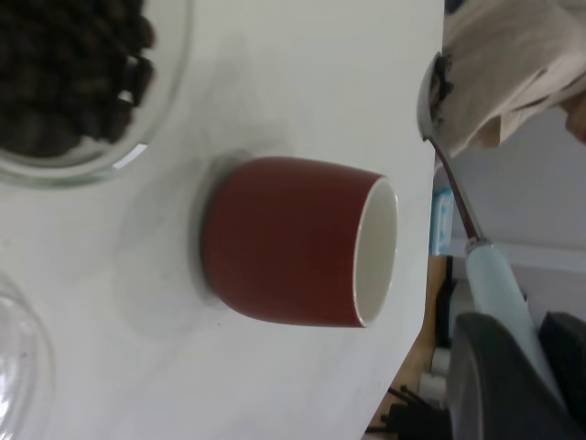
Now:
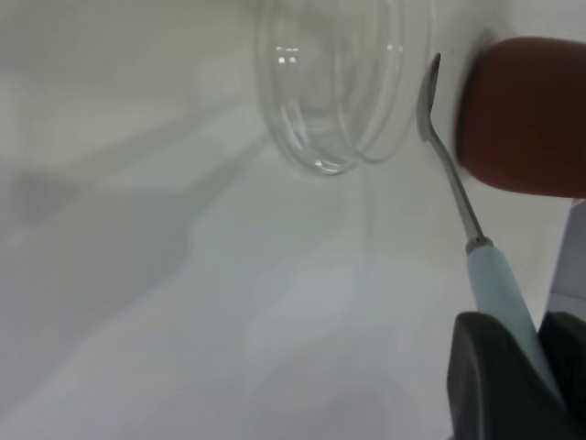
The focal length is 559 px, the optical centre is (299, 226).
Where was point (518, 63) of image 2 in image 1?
[243, 211]
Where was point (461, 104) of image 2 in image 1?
[201, 254]
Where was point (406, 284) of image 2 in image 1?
out of view
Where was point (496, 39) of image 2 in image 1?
[238, 157]
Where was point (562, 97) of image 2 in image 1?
[287, 252]
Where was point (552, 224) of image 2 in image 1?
[406, 227]
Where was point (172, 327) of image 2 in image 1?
out of view
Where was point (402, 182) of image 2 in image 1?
[128, 386]
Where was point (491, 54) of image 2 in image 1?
[220, 195]
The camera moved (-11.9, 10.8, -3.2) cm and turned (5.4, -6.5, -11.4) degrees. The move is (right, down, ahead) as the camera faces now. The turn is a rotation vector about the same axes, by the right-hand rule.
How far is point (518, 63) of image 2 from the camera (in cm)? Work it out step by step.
Same point in image 1: (243, 211)
Lens distortion: small
Corrected for the turn = (243, 211) rotated by (-5.4, 6.5, 11.4) degrees = (305, 259)
Shift in x = 305 - 518 = -213 px
Pixels from centre = 305 - 299 = 6 px
Depth = (focal length × move right - pixels from centre × move ahead) / shift = (559 × (-11.9) - 6 × (-3.2)) / (-213) = (-6652.1 - (-19.2)) / (-213) = -6632.9 / (-213) = 31.1 cm
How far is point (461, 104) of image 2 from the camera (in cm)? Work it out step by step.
Same point in image 1: (201, 254)
Lens distortion: small
Corrected for the turn = (201, 254) rotated by (-5.4, 6.5, 11.4) degrees = (256, 293)
Shift in x = 256 - 461 = -205 px
Pixels from centre = 256 - 299 = -43 px
Depth = (focal length × move right - pixels from centre × move ahead) / shift = (559 × (-11.9) - (-43) × (-3.2)) / (-205) = (-6652.1 - 137.6) / (-205) = -6789.7 / (-205) = 33.1 cm
